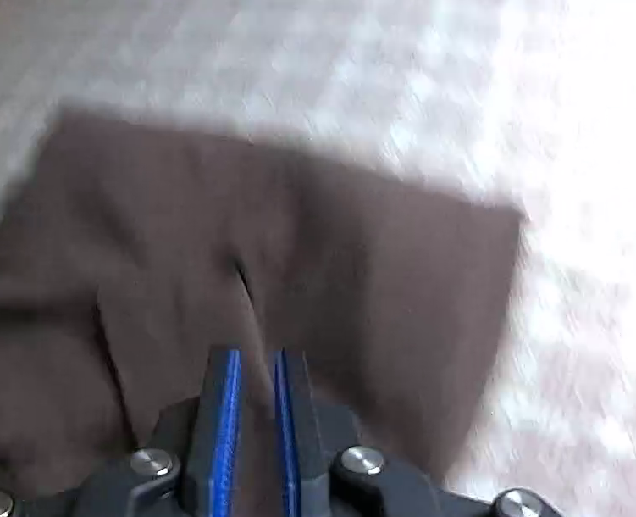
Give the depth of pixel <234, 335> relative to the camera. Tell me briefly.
About 20.4 cm from the camera.
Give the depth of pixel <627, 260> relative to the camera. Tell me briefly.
About 22.5 cm from the camera.
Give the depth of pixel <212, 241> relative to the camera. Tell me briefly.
About 22.2 cm from the camera.
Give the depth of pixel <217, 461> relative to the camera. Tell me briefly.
About 8.1 cm from the camera.
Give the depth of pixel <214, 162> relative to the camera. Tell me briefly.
About 23.8 cm from the camera.
